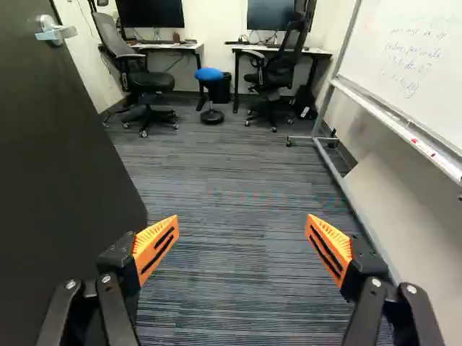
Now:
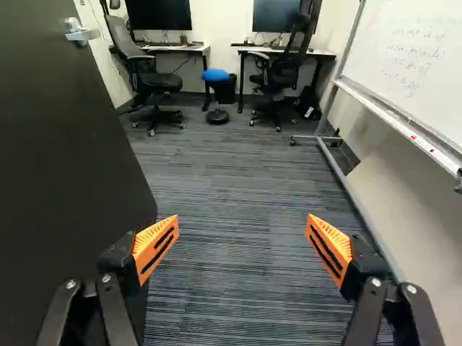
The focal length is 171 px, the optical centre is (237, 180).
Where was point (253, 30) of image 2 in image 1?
[248, 28]
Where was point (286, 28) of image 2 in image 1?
[281, 26]
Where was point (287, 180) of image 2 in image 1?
[283, 182]
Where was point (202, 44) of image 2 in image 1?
[195, 42]
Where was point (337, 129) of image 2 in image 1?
[333, 129]
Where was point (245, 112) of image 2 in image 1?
[240, 112]
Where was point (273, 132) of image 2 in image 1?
[269, 132]
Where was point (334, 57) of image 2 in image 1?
[330, 56]
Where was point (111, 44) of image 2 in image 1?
[100, 42]
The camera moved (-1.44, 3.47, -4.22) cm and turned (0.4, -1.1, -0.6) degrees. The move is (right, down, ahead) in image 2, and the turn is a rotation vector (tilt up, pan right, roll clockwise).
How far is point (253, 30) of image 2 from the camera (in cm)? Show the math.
Match in image 1: (248, 28)
Lens distortion: small
Without the rotation = (248, 28) rotated by (-0.4, 1.1, 0.6) degrees = (253, 30)
Disparity in x = 253 - 253 = 0 px, too small to triangulate
Depth by eye ≈ 229.8 cm
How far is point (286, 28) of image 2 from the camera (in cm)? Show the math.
Match in image 1: (281, 26)
Lens distortion: small
Without the rotation = (281, 26) rotated by (-0.4, 1.1, 0.6) degrees = (286, 28)
Disparity in x = 286 - 286 = 0 px, too small to triangulate
Depth by eye ≈ 226.3 cm
